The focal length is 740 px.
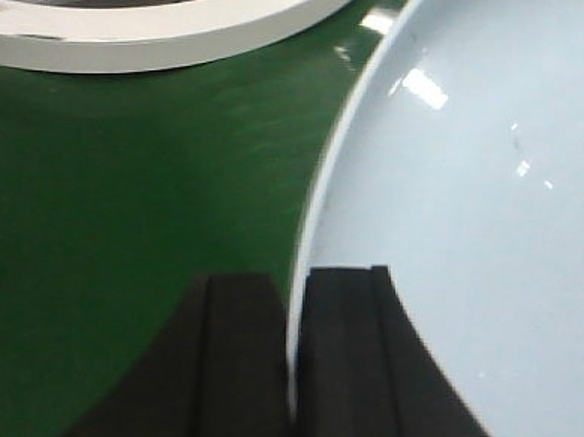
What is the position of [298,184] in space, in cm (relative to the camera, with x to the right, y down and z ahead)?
(0.5, -2.3, 51.5)

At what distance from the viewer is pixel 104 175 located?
1.667 feet

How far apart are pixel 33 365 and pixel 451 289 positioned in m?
0.333

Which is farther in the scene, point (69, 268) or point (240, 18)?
point (240, 18)

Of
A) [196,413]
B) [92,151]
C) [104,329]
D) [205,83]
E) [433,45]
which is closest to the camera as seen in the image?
[196,413]

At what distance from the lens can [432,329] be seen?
0.152 meters

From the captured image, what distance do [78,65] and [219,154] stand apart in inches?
5.15

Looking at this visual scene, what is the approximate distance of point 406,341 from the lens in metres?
0.099

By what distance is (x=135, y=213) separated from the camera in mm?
492

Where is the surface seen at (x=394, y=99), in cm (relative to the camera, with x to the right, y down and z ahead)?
(2.1, -2.4, 14.8)

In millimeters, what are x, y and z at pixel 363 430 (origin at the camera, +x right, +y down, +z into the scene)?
(8, 23, 85)

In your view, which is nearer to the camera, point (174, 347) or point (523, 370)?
point (174, 347)

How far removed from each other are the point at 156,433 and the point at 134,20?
506mm

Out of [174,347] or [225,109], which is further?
[225,109]

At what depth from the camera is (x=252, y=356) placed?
0.098m

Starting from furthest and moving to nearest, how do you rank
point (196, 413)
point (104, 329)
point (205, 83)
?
1. point (205, 83)
2. point (104, 329)
3. point (196, 413)

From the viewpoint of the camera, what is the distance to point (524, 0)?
156 millimetres

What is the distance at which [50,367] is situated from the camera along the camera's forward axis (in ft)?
1.406

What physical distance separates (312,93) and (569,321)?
425mm

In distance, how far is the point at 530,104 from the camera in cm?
16.0

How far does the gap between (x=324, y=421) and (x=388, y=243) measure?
0.067 metres

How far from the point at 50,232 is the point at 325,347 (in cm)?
41.2

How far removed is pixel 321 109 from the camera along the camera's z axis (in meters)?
0.560
